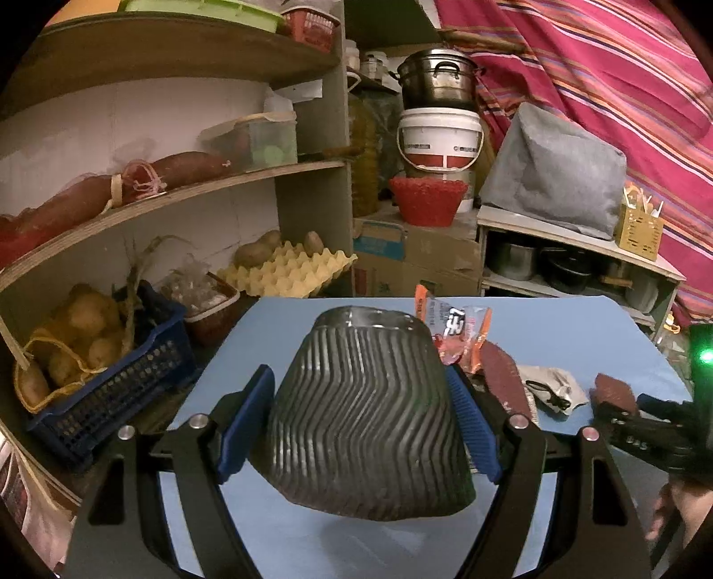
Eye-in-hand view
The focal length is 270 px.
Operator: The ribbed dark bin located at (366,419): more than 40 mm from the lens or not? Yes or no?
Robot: yes
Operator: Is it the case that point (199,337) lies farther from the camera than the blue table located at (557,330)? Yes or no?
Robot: yes
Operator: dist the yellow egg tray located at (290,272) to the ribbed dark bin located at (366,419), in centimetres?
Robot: 62.2 cm
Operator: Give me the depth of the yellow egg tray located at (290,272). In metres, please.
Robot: 0.672 m
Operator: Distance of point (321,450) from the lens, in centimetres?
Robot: 7.6 cm
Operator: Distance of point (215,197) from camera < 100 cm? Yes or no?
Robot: yes
